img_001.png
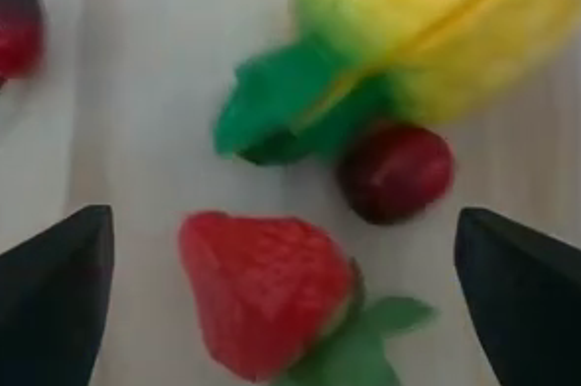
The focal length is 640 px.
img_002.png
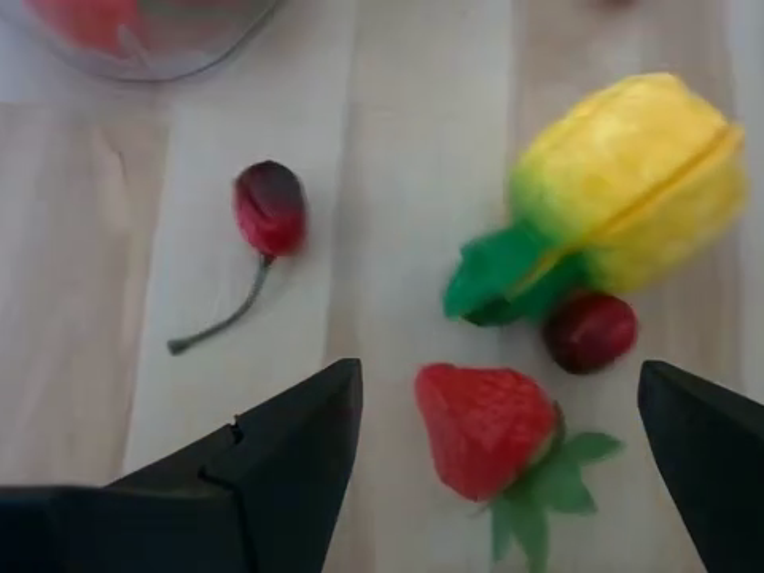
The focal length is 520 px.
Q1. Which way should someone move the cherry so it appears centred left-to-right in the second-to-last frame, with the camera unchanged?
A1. left

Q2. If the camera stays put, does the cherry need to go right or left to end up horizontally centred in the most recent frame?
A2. left

